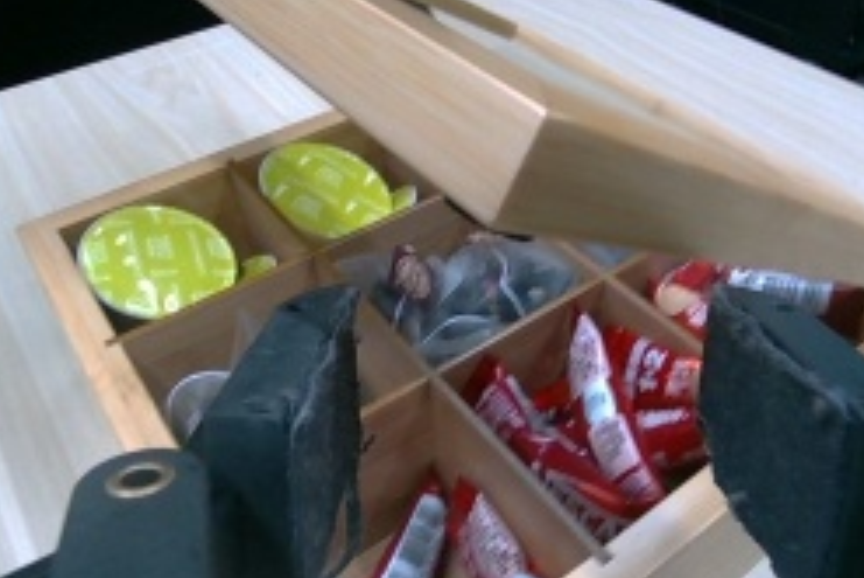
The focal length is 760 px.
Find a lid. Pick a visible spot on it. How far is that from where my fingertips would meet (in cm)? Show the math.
Where the fingertips would meet: at (523, 334), depth ≈ 11.2 cm
Lid: at (159, 264), depth ≈ 27.0 cm
Ahead = object depth − fingertip depth = 27.0 − 11.2 = 15.8 cm
Right of the fingertips ≈ -11.7 cm
Down from the fingertips ≈ -1.5 cm
Straight-line distance = √(ahead² + right² + down²) = √(15.8² + (-11.7)² + (-1.5)²) = 19.7 cm
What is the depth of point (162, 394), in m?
0.244
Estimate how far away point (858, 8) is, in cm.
160.1
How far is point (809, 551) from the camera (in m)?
0.075
